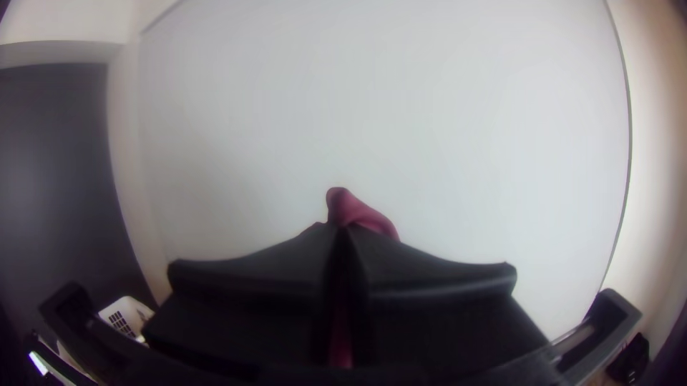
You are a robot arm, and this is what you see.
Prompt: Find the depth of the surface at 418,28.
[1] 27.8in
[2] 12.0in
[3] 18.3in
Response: [3]

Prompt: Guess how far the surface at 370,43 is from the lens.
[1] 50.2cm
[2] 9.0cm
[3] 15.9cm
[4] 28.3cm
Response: [1]

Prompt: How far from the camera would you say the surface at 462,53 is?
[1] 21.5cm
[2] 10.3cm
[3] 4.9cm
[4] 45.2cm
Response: [4]

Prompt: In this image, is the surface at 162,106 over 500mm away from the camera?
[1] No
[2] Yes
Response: [2]

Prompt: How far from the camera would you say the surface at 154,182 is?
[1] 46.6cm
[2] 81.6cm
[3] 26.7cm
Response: [2]

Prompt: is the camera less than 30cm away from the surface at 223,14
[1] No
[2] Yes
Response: [1]

